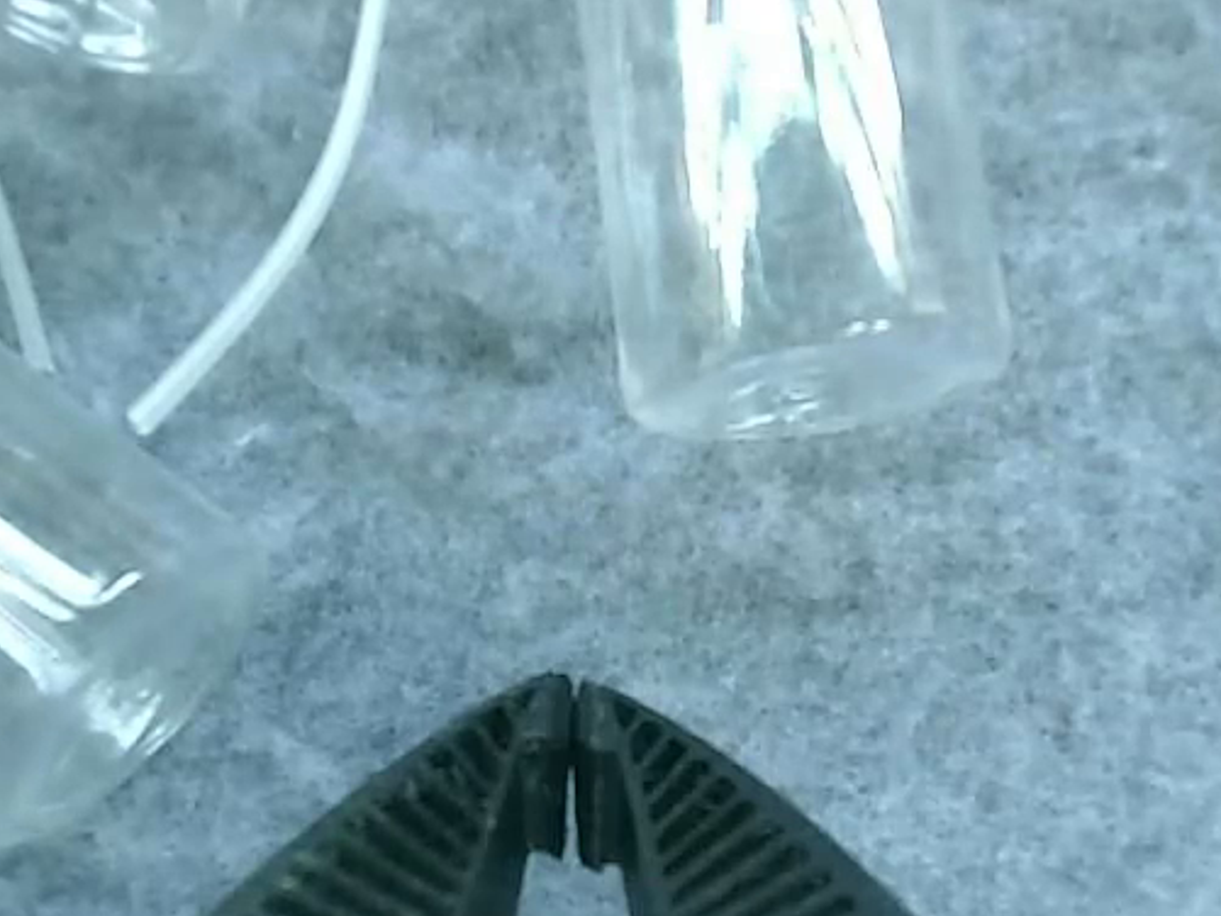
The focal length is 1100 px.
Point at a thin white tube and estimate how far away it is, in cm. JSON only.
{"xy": [193, 366], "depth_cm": 14.2}
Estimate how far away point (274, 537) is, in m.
0.138
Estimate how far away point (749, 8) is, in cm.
14.6
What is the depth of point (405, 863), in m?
0.097
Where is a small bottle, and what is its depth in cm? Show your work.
Location: (805, 257)
Edge pixels: (602, 186), (975, 144)
Span in the image = √((975 − 602)² + (186 − 144)²) = 375 px
Real span ≈ 4.9 cm
Depth = focal length × real span / span in the image = 1100 × 4.9 / 375 = 14.4 cm
